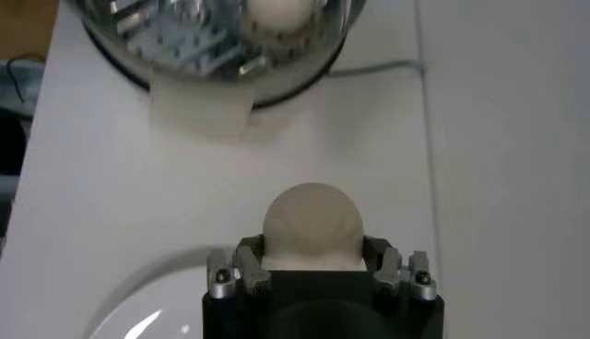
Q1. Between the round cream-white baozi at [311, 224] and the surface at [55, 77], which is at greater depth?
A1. surface at [55, 77]

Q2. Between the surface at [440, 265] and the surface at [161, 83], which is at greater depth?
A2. surface at [440, 265]

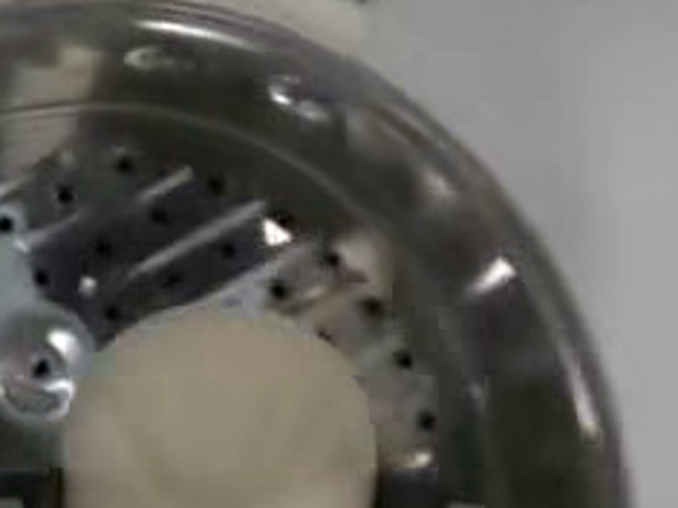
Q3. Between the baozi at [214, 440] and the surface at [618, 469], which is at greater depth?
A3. surface at [618, 469]

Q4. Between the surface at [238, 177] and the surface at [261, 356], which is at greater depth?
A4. surface at [238, 177]

